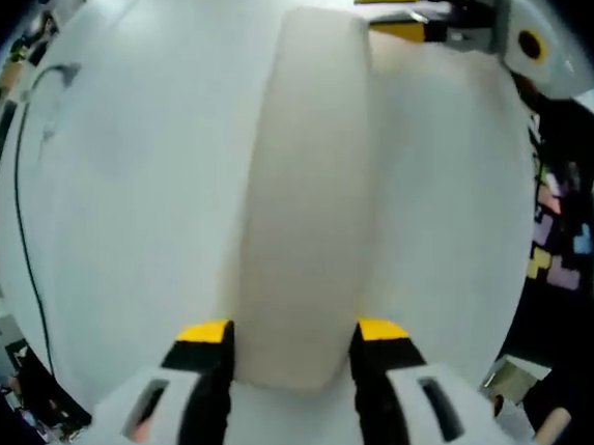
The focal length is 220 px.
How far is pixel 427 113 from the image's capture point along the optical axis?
12.4cm

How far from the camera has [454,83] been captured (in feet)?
0.414

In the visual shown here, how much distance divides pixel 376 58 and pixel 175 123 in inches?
6.13

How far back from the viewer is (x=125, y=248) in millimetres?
118

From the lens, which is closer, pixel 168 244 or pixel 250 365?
pixel 250 365

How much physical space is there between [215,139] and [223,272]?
0.264 ft

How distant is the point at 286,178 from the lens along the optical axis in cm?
8.9

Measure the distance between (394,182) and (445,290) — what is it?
3.40 inches

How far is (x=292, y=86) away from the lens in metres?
0.090

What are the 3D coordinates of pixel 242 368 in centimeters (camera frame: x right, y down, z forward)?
(-2.7, 7.2, 8.7)

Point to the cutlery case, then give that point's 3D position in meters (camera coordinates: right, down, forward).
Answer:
(308, 187), at (0.005, -0.015, 0.089)

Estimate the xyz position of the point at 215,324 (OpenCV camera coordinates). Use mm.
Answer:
(-40, 49, 92)

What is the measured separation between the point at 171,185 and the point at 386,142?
138 millimetres

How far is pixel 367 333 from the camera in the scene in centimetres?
8.4

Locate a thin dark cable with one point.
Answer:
(19,187)

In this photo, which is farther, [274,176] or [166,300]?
[166,300]

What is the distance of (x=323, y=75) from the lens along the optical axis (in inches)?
3.54

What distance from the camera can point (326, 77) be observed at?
9.0 cm
